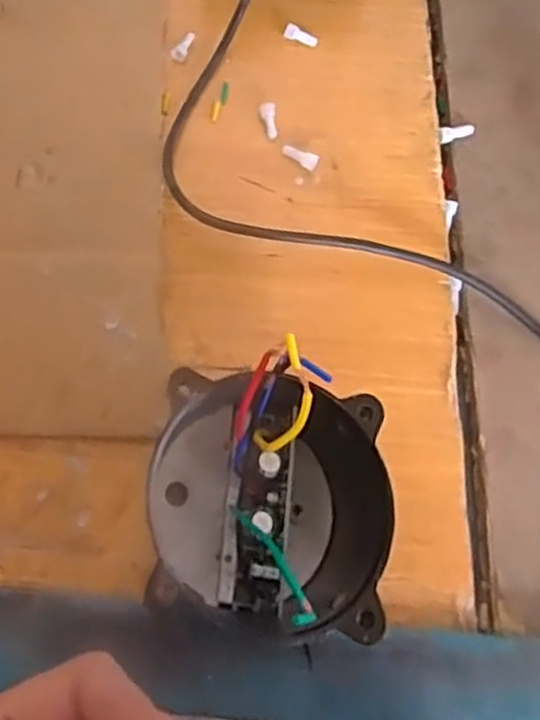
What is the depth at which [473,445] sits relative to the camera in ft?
1.307

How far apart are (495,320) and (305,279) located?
0.097m

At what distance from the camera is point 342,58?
0.427m

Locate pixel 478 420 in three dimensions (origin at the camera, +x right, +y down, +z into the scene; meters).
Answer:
(0.100, 0.025, 0.396)

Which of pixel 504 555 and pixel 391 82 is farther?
pixel 391 82

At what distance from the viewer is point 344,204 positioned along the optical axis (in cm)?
40.5

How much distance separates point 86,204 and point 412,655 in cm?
25.8

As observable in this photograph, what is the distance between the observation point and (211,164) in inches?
15.64

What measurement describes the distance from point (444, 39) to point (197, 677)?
14.63 inches

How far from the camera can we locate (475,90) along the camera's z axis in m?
0.438

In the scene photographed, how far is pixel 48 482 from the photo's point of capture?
35.8 cm

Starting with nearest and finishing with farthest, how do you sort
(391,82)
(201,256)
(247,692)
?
1. (247,692)
2. (201,256)
3. (391,82)

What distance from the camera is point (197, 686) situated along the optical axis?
34.9cm

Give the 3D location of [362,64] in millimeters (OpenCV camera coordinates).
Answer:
(57, -179, 427)

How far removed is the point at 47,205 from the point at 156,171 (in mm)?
63

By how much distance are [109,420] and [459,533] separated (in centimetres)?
16.9

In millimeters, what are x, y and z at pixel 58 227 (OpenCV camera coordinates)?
(-113, -71, 378)

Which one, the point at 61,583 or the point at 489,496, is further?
the point at 489,496

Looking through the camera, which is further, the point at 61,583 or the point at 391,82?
the point at 391,82

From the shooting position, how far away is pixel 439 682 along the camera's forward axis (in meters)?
0.360

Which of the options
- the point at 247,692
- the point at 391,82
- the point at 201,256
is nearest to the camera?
the point at 247,692

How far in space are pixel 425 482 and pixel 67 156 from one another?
247mm

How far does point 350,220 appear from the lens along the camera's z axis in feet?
1.320
